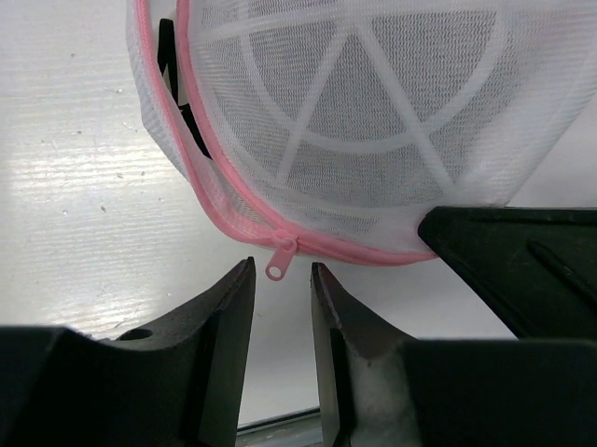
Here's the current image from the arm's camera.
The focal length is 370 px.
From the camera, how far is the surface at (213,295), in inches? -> 4.1 in.
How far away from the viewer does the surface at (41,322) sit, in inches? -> 9.1 in.
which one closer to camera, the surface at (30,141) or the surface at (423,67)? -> The surface at (423,67).
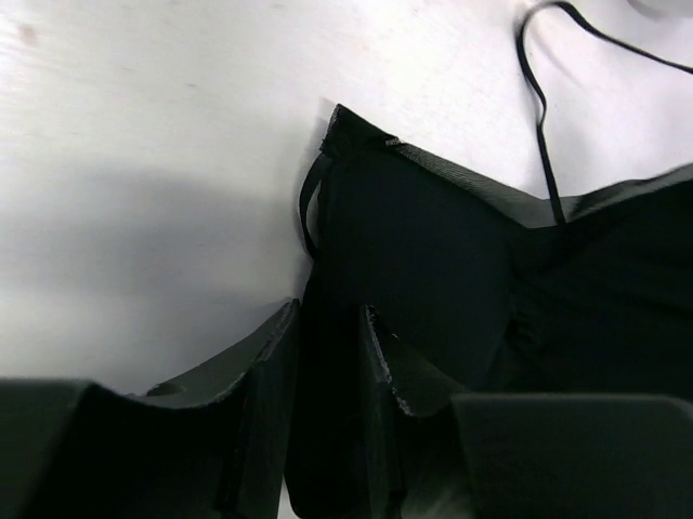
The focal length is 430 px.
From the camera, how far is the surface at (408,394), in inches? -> 2.9 in.
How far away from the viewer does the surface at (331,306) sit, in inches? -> 6.1 in.
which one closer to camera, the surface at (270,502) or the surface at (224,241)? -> The surface at (270,502).
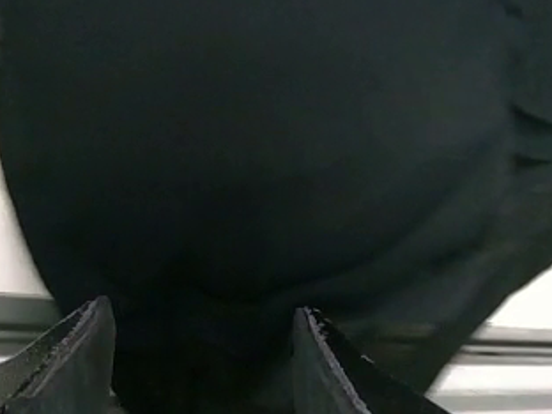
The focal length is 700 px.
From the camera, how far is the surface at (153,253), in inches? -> 7.2 in.
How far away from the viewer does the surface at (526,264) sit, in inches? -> 10.0 in.
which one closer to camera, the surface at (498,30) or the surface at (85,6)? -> The surface at (85,6).
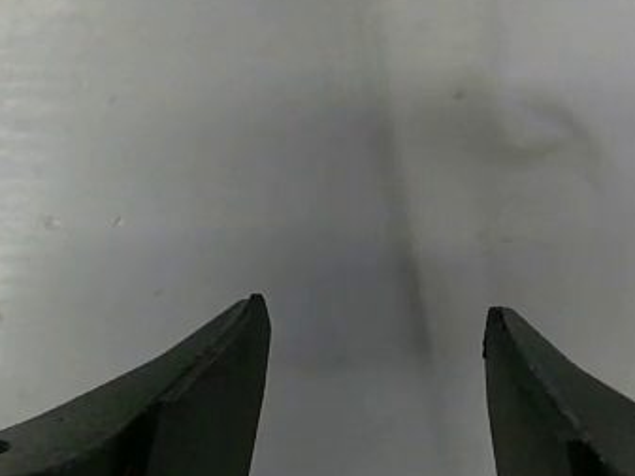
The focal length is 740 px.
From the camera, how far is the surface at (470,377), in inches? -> 8.2 in.
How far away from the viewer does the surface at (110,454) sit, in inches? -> 3.0 in.
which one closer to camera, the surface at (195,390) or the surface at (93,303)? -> The surface at (195,390).
